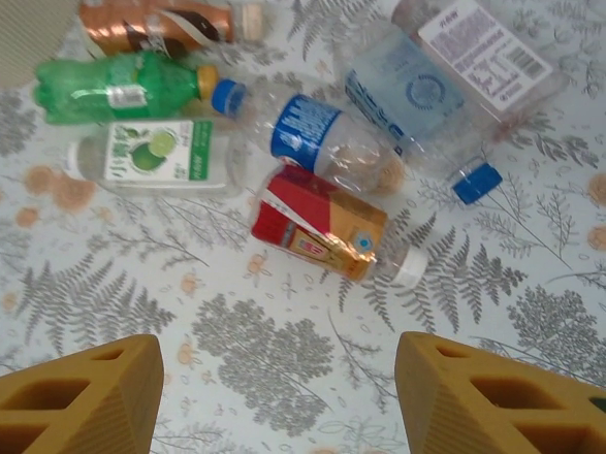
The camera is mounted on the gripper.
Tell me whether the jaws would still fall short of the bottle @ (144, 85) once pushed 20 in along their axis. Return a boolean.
False
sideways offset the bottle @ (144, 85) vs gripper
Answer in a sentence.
Taken left-right from the claw, the bottle @ (144, 85) is located 11.4 cm left.
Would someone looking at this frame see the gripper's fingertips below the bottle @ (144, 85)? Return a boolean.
True.
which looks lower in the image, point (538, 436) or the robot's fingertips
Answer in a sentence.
Point (538, 436) is lower in the image.
